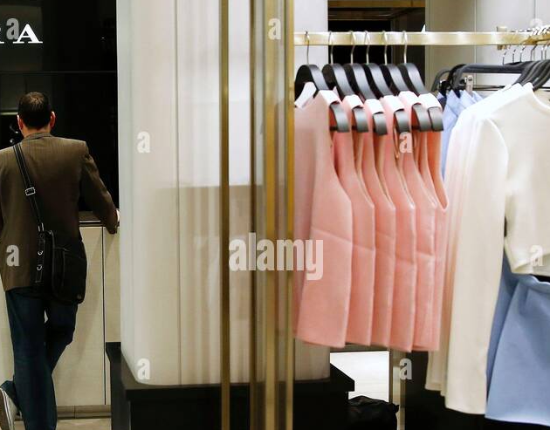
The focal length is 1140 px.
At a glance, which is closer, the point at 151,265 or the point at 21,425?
the point at 151,265

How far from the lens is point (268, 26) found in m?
2.41

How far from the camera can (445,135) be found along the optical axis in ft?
8.75

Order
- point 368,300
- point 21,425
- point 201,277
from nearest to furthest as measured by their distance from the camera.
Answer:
point 368,300 → point 201,277 → point 21,425

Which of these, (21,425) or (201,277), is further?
(21,425)

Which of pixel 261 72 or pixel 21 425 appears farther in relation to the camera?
pixel 21 425

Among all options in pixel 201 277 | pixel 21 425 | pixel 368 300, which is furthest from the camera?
pixel 21 425

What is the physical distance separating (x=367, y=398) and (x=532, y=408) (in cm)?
64

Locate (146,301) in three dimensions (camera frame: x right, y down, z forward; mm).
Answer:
(-323, 217, 2859)

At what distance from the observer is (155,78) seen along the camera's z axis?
9.29 ft

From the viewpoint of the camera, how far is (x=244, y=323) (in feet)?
9.48

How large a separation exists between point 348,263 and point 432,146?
0.33 metres

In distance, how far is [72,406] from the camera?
5928 mm

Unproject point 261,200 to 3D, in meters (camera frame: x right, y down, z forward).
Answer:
(-0.03, -0.03, 2.64)

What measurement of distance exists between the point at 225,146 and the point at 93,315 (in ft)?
11.2

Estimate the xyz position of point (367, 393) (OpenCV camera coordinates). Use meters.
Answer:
(0.25, 0.48, 3.01)

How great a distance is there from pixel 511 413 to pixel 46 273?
319 centimetres

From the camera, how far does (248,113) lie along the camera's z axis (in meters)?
2.87

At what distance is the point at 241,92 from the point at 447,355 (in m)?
0.84

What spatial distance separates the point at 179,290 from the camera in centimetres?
287

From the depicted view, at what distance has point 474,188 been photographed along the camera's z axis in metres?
2.51

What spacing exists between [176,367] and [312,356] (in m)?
0.34

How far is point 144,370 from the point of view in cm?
285
